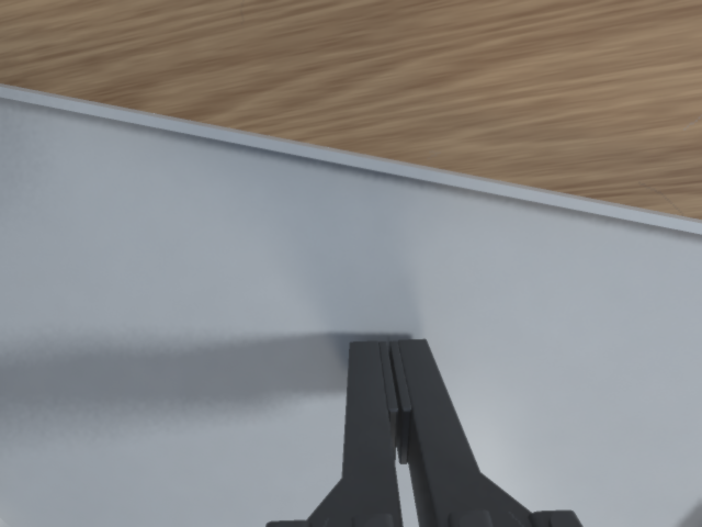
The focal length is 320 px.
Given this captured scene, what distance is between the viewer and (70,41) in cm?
8.2

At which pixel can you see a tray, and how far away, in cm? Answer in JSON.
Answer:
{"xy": [258, 301], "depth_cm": 10.2}

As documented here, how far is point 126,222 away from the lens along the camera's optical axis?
96 millimetres

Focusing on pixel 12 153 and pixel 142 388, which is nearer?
pixel 12 153

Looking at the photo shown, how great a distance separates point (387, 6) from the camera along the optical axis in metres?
0.073

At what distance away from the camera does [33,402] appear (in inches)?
5.14

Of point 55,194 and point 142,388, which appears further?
point 142,388

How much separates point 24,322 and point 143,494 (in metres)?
0.092

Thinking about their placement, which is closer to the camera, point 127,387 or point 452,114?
point 452,114

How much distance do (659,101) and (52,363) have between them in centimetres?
20.4

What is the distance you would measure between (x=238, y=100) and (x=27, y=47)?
0.057 meters

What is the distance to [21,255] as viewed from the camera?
105mm

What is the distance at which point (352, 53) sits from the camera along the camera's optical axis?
3.04 inches

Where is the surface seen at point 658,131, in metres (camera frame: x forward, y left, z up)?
(0.077, -0.073, 0.031)

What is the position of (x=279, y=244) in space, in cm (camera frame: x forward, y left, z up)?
(9.4, 2.1, 0.6)

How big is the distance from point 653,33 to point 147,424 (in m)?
0.195

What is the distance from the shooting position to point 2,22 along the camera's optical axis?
82 mm

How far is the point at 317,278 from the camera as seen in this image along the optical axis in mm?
97
